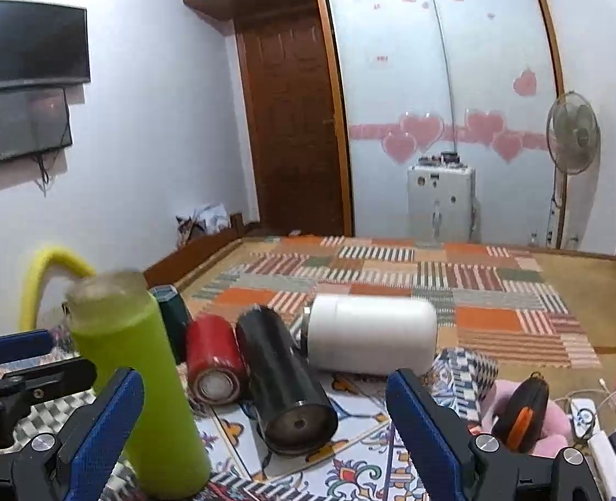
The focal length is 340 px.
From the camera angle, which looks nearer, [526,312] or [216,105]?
[526,312]

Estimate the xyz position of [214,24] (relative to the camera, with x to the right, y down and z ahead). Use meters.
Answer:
(-0.727, -2.005, 2.419)

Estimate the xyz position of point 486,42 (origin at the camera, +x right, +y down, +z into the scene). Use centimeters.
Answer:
(115.6, -131.7, 162.7)

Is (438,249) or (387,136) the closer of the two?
(438,249)

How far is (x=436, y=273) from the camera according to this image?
1.072 meters

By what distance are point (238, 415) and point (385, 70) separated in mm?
2144

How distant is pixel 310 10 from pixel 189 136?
151.1 cm

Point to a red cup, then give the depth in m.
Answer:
[212, 360], 0.307 m

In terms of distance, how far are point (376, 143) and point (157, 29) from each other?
1.628 metres

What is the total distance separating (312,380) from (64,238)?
145.2 centimetres

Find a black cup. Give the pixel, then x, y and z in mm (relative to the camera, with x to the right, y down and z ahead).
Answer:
[289, 393], at (-12, 112, 250)

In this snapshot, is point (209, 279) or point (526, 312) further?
point (209, 279)

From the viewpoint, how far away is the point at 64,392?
0.411 feet

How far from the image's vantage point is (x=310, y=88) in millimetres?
2600

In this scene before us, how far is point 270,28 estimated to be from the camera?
2502 mm

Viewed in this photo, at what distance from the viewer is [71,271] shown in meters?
1.258

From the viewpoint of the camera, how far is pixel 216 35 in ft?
8.046

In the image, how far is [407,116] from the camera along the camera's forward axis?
197.0cm

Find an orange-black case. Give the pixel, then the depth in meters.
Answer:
(526, 415), 0.332 meters

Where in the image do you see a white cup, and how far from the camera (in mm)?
[372, 332], 323 mm

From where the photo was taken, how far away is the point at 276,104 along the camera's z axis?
8.969 feet
